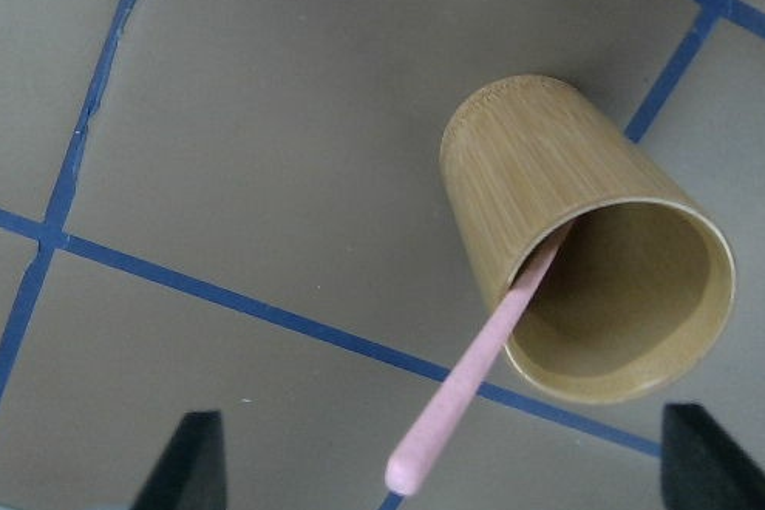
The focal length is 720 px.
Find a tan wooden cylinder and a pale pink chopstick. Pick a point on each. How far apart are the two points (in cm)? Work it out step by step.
Tan wooden cylinder: pixel (631, 308), depth ≈ 27.6 cm
Pale pink chopstick: pixel (414, 456), depth ≈ 14.9 cm
Gap in the image plane ≈ 8.8 cm
Depth gap = 27.6 - 14.9 = 12.7 cm
Total distance = sqrt(gap in the image plane^2 + depth gap^2) = sqrt(8.8^2 + 12.7^2) = 15.5 cm
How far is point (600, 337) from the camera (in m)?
0.272
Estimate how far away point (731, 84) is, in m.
0.341
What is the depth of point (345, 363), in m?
0.392
